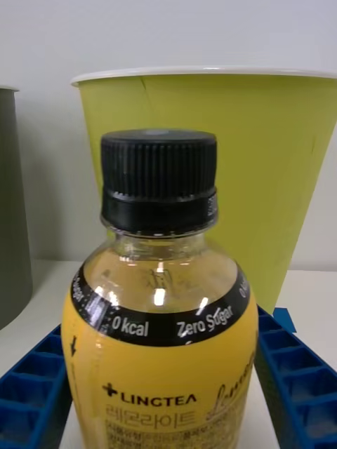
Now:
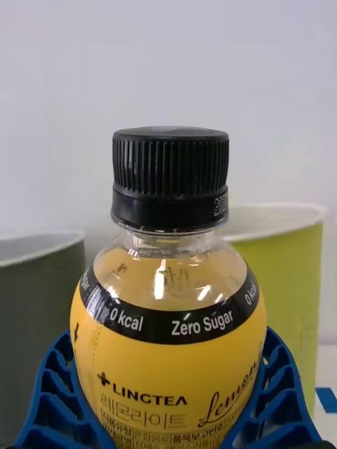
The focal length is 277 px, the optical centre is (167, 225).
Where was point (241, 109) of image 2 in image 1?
out of view
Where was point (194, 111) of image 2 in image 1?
out of view
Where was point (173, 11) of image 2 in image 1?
out of view
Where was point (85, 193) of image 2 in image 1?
[27, 43]
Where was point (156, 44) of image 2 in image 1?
out of view
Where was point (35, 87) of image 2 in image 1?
out of view
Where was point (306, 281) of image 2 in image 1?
[306, 178]
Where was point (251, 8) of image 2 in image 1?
out of view
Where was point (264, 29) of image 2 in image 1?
out of view
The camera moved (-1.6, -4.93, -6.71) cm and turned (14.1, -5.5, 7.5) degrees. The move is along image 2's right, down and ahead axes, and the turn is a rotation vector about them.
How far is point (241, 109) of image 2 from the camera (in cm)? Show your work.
Match in image 1: out of view, so can't triangulate
Depth ≈ 36.3 cm
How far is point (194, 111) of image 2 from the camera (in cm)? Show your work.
Match in image 1: out of view, so can't triangulate
Depth ≈ 36.8 cm
